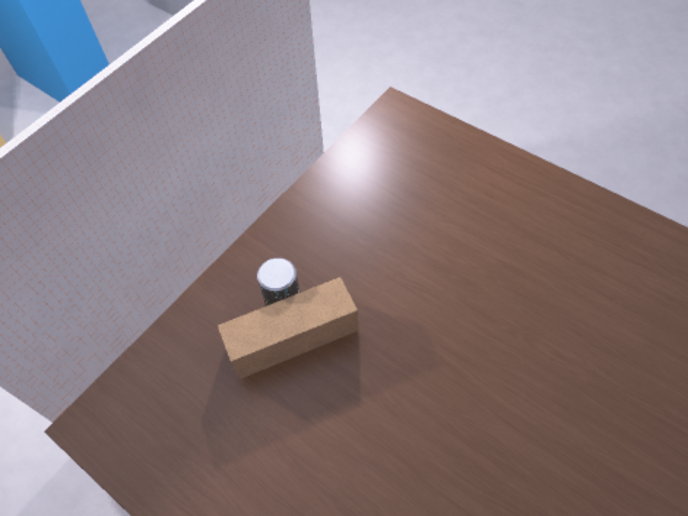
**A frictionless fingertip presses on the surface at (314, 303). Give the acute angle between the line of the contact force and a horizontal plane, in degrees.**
90°

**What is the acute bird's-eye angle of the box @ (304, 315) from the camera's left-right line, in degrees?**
24°

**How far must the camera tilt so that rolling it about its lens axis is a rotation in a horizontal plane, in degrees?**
33°

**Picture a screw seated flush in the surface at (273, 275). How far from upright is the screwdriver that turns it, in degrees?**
0°

